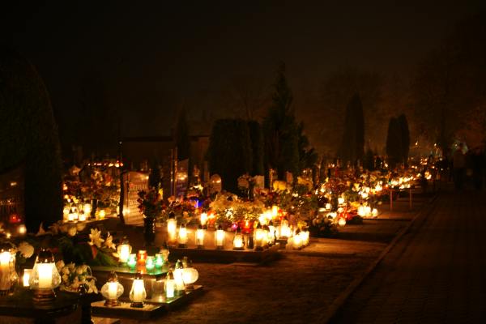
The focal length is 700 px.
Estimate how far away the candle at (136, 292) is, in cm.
591.0
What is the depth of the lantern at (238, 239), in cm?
890.0
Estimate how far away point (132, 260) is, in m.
6.457
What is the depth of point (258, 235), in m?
8.885
